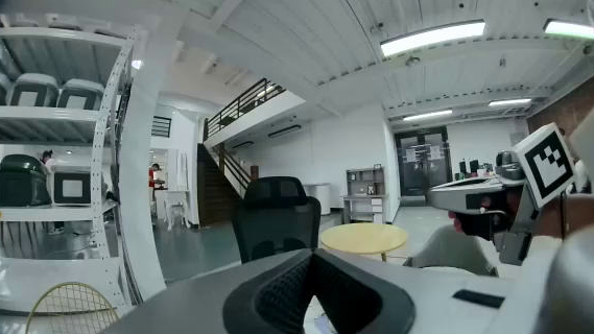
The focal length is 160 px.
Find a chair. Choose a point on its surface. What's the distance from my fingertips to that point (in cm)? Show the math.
Where the fingertips would meet: at (320, 242), depth ≈ 11.0 cm
Chair: at (275, 213), depth ≈ 83.8 cm
Forward = object depth − fingertip depth = 83.8 − 11.0 = 72.8 cm
Right of the fingertips ≈ -19.8 cm
Down from the fingertips ≈ 18.7 cm
Distance = √(forward² + right² + down²) = √(72.8² + (-19.8)² + 18.7²) = 77.7 cm
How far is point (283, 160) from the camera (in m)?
4.618
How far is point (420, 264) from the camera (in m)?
0.725
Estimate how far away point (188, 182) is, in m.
2.649
